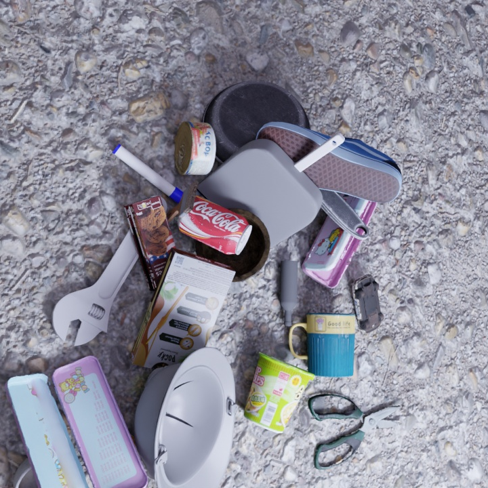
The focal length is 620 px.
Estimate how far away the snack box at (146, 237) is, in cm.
98.1
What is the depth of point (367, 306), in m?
1.115
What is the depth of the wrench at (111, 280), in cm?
97.3
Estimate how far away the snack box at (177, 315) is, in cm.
96.6
